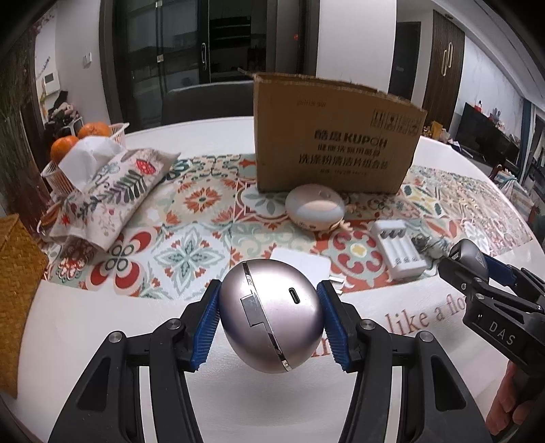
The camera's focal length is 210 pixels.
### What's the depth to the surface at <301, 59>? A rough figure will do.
110cm

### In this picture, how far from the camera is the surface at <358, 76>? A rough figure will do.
108cm

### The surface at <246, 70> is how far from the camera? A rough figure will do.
251cm

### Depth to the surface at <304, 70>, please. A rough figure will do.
111cm

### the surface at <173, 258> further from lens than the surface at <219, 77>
No

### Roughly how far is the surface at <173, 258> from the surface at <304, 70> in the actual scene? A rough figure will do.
149cm

